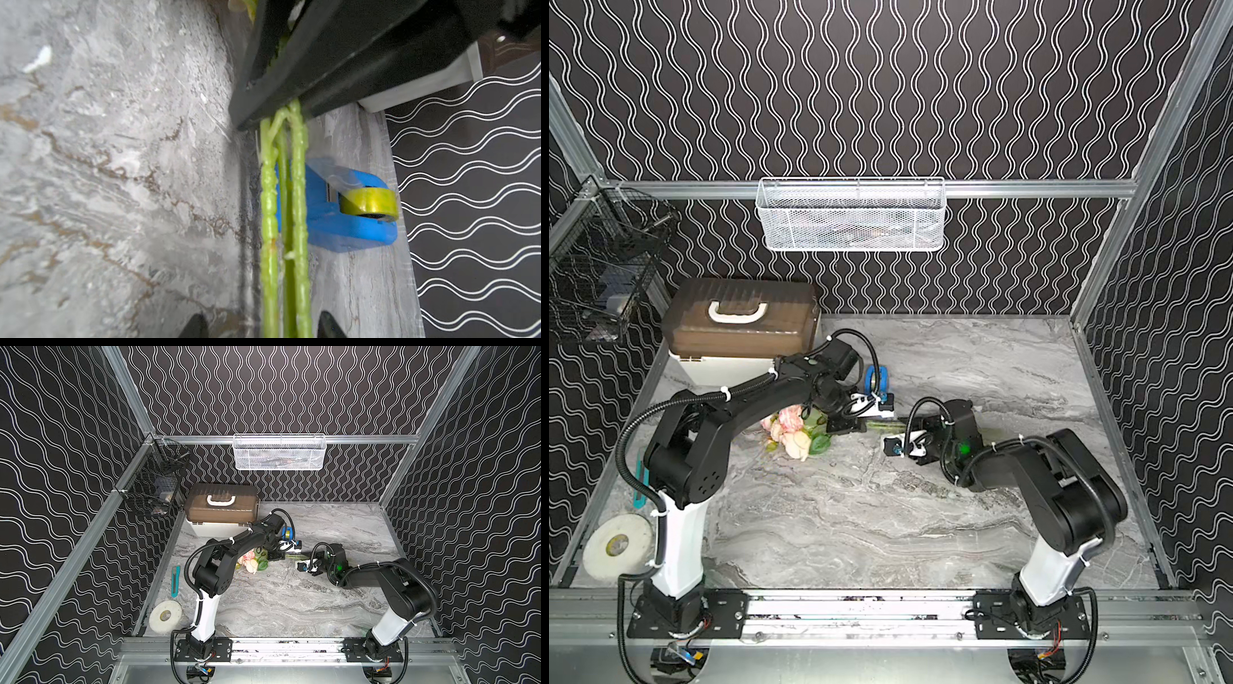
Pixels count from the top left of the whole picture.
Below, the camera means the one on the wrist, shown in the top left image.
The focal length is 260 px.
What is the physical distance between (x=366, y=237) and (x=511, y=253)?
0.331 metres

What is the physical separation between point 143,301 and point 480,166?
494mm

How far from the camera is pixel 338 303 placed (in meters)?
0.221

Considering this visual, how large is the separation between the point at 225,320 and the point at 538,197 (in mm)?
466

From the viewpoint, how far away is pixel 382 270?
31.0cm

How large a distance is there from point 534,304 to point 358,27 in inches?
18.82

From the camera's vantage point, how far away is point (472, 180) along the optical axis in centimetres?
41.6

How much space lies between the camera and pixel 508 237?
37.9 centimetres

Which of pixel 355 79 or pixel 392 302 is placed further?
pixel 392 302

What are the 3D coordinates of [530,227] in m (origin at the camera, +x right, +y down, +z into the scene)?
(0.364, 0.077, 0.368)

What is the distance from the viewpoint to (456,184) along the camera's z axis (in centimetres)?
42.7

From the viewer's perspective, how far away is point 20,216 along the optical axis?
8.5 cm

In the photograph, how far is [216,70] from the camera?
174mm

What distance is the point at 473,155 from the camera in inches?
16.63

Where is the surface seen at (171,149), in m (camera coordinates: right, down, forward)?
(-0.052, -0.010, 0.135)

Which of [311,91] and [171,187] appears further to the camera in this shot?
[171,187]

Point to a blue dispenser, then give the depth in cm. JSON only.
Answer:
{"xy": [352, 227], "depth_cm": 19.2}

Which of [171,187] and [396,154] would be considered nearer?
[171,187]
